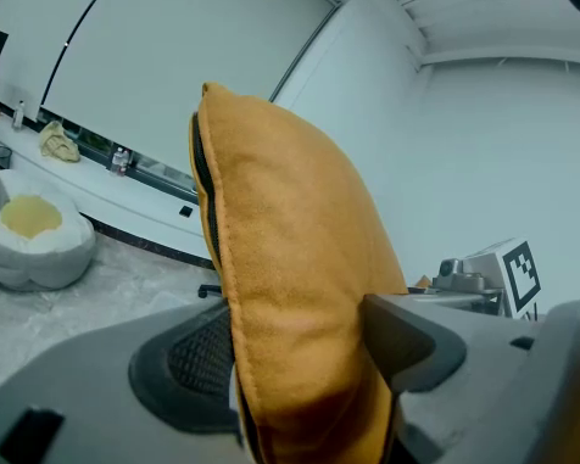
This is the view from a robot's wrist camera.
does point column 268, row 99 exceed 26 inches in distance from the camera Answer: Yes.
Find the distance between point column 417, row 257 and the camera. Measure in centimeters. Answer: 105.6 centimeters.
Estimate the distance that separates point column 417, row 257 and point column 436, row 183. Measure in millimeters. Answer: 537 millimeters.
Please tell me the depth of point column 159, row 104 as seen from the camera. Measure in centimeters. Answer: 91.0 centimeters.
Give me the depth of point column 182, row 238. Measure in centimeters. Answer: 123.3 centimeters.
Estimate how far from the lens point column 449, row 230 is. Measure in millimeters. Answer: 923 millimeters.
